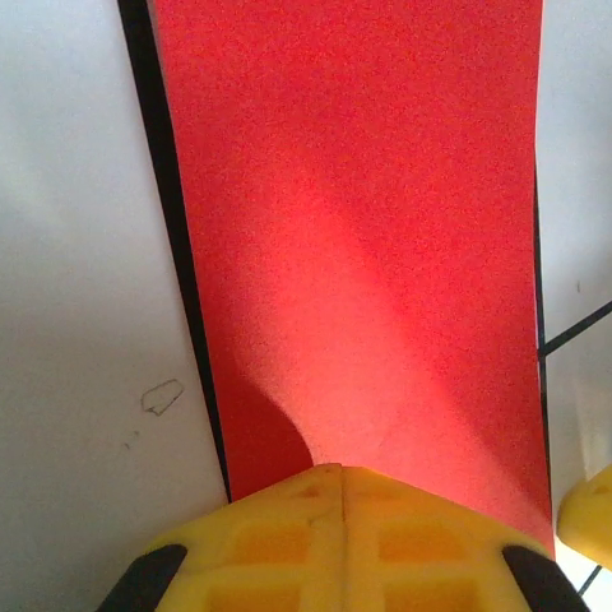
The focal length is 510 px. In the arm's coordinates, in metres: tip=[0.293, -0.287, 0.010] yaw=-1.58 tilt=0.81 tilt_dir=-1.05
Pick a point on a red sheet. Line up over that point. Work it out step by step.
Red sheet: pixel (355, 133)
Spot straight below the gripper: (329, 488)
Gap right in the image ≈ 0.005 m
Gap up in the image ≈ 0.066 m
Image right, in the arm's axes = (cos(yaw), sin(yaw)) = (cos(-1.58), sin(-1.58)) = (-0.009, -1.000)
Image up, in the arm's axes = (-sin(yaw), cos(yaw)) = (1.000, -0.009)
Move = gap right * image right + gap up * image up = 0.005 * (-0.009, -1.000) + 0.066 * (1.000, -0.009) = (0.066, -0.006) m
Target = tip + move = (0.293, -0.287) + (0.066, -0.006) = (0.359, -0.293) m
Length of the move = sqrt(0.066^2 + (-0.006)^2) = 0.066 m
Lined up already (within 0.02 m)? 0.066 >= 0.02, so no
